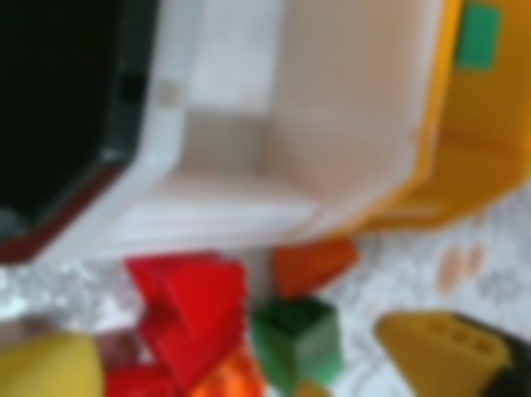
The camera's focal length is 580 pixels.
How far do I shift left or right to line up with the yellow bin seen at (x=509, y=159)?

Right: 9.4 centimeters.

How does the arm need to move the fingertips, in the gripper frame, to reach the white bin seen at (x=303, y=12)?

Left: 1.8 centimeters; up: 1.2 centimeters; forward: 19.1 centimeters.

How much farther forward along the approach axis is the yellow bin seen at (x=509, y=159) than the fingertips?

Approx. 21.6 centimeters.

